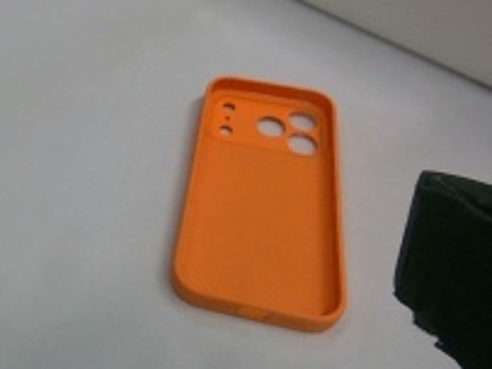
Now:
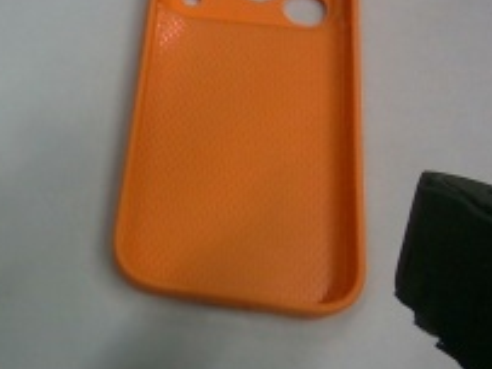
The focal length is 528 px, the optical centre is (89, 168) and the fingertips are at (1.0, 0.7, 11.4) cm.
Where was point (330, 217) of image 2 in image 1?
[323, 266]
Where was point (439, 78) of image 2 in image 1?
[396, 194]
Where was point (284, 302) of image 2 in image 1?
[292, 312]
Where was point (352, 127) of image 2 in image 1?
[336, 213]
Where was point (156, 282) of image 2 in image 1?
[202, 291]
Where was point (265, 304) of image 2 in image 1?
[280, 313]
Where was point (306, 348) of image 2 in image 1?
[307, 353]
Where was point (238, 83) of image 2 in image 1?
[258, 184]
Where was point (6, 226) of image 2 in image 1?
[90, 256]
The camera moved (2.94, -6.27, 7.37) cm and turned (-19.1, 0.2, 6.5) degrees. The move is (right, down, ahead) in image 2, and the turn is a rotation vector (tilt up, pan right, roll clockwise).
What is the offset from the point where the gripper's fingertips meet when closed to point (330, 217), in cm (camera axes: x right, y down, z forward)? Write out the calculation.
In image 1: (323, 266)
Lens distortion: small
With the camera's turn undone = (323, 266) rotated by (19.1, -0.2, -6.5) degrees = (321, 61)
Shift in y = 61 − 217 = -156 px
Pixels from centre = 61 − 168 = -107 px
Depth = (focal length × move down − pixels from centre × move ahead) / shift = (528 × (-6.27) − (-107) × 7.37) / (-156) = (-3310.56 − (-788.59)) / (-156) = -2521.97 / (-156) = 16.2 cm
Right of the camera = (x − centre x) × depth / focal length = (330 − 89) × 16.2 / 528 = 7.4 cm
Down from the camera = (y − centre y) × depth / focal length = (217 − 168) × 16.2 / 528 = 1.5 cm
Offset = (right, down, depth) − fingertips = (7.4, 1.5, 16.2) − (1.0, 0.7, 11.4) = (6.4, 0.8, 4.8) cm
Between the fingers? no
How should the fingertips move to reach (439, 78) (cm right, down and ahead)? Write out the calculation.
In image 1: (396, 194)
Lens distortion: small
With the camera's turn undone = (396, 194) rotated by (19.1, -0.2, -6.5) degrees = (400, -23)
Shift in y = -23 − 78 = -101 px
Pixels from centre = -23 − 168 = -191 px
Depth = (focal length × move down − pixels from centre × move ahead) / shift = (528 × (-6.27) − (-191) × 7.37) / (-101) = (-3310.56 − (-1407.67)) / (-101) = -1902.89 / (-101) = 18.8 cm
Right of the camera = (x − centre x) × depth / focal length = (439 − 89) × 18.8 / 528 = 12.5 cm
Down from the camera = (y − centre y) × depth / focal length = (78 − 168) × 18.8 / 528 = -3.2 cm
Offset = (right, down, depth) − fingertips = (12.5, -3.2, 18.8) − (1.0, 0.7, 11.4) = (11.5, -3.9, 7.4) cm
Between the fingers? no
